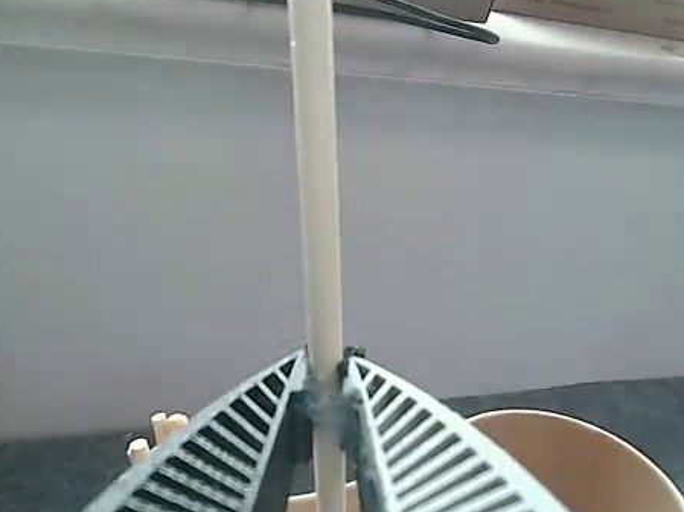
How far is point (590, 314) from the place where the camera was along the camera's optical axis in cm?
50.3

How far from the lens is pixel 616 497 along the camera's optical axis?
0.211m

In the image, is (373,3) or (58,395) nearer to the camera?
(373,3)

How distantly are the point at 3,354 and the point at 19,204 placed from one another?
0.308ft

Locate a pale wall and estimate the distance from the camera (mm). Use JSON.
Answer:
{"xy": [555, 232], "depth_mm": 457}

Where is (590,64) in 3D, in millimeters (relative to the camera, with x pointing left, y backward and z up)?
(-132, -365, 101)

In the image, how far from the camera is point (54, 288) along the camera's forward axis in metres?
0.389

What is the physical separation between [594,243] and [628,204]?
0.108 feet

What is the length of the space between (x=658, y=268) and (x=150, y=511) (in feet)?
1.575

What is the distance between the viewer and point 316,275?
0.114 meters

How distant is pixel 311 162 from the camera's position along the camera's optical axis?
0.358ft

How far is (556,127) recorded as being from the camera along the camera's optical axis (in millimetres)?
415

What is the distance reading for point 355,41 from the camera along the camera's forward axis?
1.072ft

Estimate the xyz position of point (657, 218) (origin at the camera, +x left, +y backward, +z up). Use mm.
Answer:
(-217, -470, 26)

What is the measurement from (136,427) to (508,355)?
10.38 inches

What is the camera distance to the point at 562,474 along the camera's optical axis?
22.3 cm

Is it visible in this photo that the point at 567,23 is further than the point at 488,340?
No
